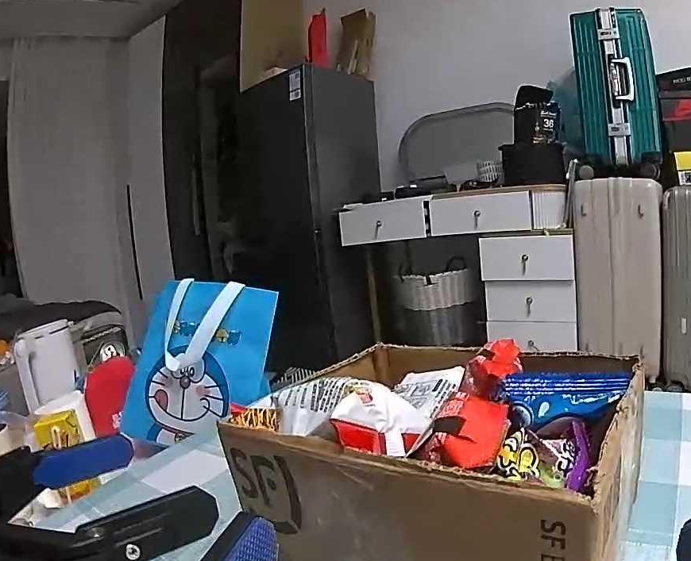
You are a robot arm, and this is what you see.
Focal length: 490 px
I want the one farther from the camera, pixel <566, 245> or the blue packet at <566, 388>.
Pixel <566, 245>
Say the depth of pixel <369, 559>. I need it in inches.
Around 8.6 inches
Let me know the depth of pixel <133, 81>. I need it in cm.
Around 338.8 centimetres
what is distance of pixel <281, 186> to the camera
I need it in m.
Around 2.528 metres
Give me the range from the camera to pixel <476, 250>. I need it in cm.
Around 221.6 centimetres
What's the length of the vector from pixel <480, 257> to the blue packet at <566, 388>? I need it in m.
Around 1.929 metres
